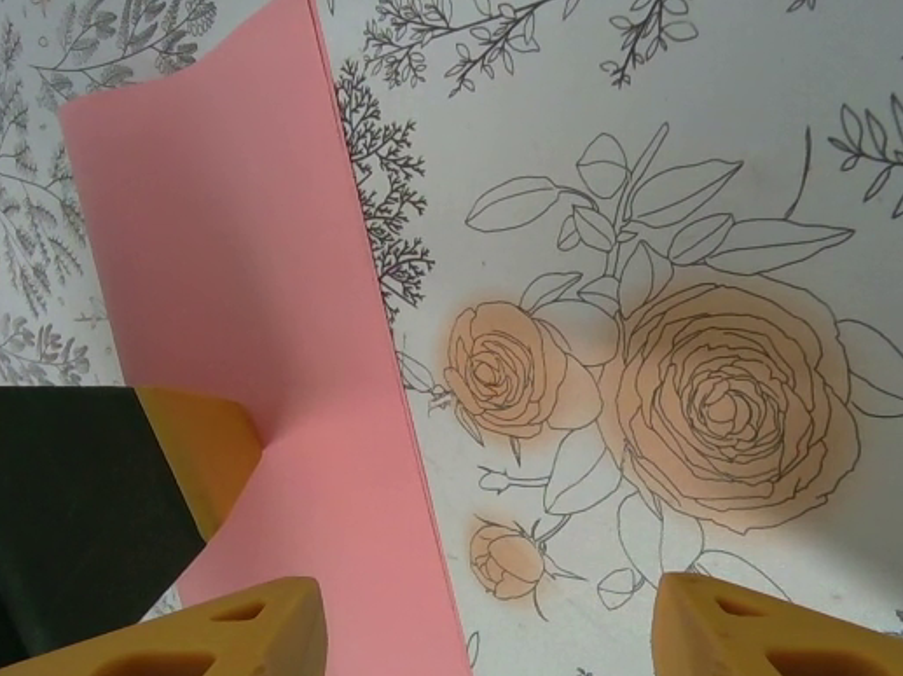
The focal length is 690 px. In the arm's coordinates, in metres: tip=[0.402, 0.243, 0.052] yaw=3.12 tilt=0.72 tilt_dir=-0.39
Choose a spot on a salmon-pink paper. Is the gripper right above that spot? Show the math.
Salmon-pink paper: pixel (213, 172)
Where the gripper would land: (618, 519)
Gap right in the image ≈ -0.115 m
Gap up in the image ≈ 0.063 m
Image right, in the arm's axes = (cos(yaw), sin(yaw)) = (cos(3.12), sin(3.12)) = (-1.000, 0.022)
Image up, in the arm's axes = (-sin(yaw), cos(yaw)) = (-0.022, -1.000)
Move = gap right × image right + gap up × image up = -0.115 × (-1.000, 0.022) + 0.063 × (-0.022, -1.000) = (0.114, -0.066) m
New position = tip + move = (0.402, 0.243) + (0.114, -0.066) = (0.516, 0.177) m
Distance to move = √(0.114² + (-0.066)²) = 0.132 m
Lined up (within 0.02 m)? 0.132 ≥ 0.02, so no
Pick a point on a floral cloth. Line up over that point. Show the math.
Floral cloth: pixel (699, 194)
Where the gripper would land: (618, 519)
Gap right in the image ≈ 0.011 m
Gap up in the image ≈ 0.055 m
Image right, in the arm's axes = (cos(yaw), sin(yaw)) = (cos(3.12), sin(3.12)) = (-1.000, 0.022)
Image up, in the arm's axes = (-sin(yaw), cos(yaw)) = (-0.022, -1.000)
Move = gap right × image right + gap up × image up = 0.011 × (-1.000, 0.022) + 0.055 × (-0.022, -1.000) = (-0.012, -0.055) m
New position = tip + move = (0.402, 0.243) + (-0.012, -0.055) = (0.390, 0.188) m
Distance to move = √((-0.012)² + (-0.055)²) = 0.056 m
Lined up before the move (within 0.02 m)? 0.056 ≥ 0.02, so no
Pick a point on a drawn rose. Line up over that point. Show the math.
Drawn rose: pixel (725, 421)
Where the gripper would land: (618, 519)
Gap right in the image ≈ 0.018 m
Gap up in the image ≈ 0.021 m
Image right, in the arm's axes = (cos(yaw), sin(yaw)) = (cos(3.12), sin(3.12)) = (-1.000, 0.022)
Image up, in the arm's axes = (-sin(yaw), cos(yaw)) = (-0.022, -1.000)
Move = gap right × image right + gap up × image up = 0.018 × (-1.000, 0.022) + 0.021 × (-0.022, -1.000) = (-0.018, -0.021) m
New position = tip + move = (0.402, 0.243) + (-0.018, -0.021) = (0.384, 0.222) m
Distance to move = √((-0.018)² + (-0.021)²) = 0.028 m
Lined up before the move (within 0.02 m)? 0.028 ≥ 0.02, so no
